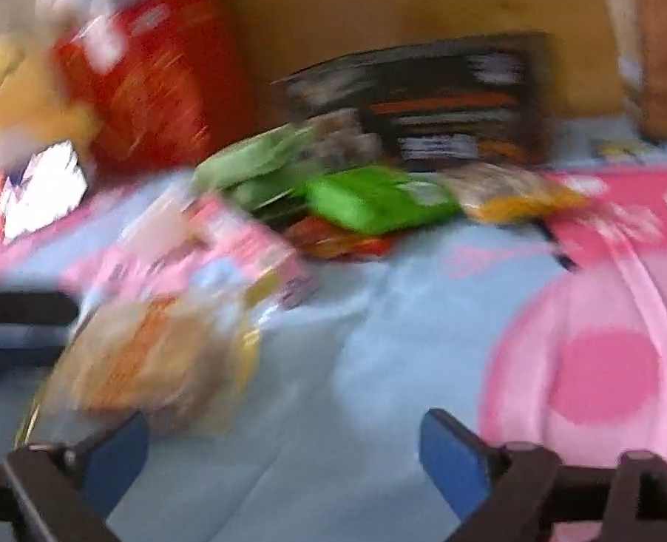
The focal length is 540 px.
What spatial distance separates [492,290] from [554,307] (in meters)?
0.031

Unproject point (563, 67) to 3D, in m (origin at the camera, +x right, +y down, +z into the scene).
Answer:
(0.220, -0.191, 0.465)

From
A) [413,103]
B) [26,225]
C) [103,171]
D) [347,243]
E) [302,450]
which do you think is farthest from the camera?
[103,171]

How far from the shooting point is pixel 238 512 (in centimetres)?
16.0

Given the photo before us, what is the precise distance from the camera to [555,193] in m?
0.263

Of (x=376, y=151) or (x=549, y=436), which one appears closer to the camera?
(x=549, y=436)

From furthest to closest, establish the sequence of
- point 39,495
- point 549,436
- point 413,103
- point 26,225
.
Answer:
point 26,225 → point 413,103 → point 549,436 → point 39,495

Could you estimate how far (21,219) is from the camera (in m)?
0.546

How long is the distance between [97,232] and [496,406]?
39.3 cm

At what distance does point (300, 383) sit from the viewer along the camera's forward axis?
21.0 centimetres

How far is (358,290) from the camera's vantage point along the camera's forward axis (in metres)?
0.259

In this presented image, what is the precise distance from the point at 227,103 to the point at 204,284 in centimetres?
35.0

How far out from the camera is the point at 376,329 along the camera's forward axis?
0.752ft

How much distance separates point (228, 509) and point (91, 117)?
1.859 ft

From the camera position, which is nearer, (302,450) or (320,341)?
(302,450)

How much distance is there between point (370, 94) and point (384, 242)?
0.470ft

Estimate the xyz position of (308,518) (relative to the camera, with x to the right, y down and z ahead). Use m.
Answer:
(-0.006, 0.073, 0.152)

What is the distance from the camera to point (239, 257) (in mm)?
280

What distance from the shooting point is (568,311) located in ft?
0.671

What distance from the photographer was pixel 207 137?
0.566 metres

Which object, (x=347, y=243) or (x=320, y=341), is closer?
(x=320, y=341)

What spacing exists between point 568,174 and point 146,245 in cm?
27.8

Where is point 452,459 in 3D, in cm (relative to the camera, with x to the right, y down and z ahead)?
(2.5, 3.8, 10.7)
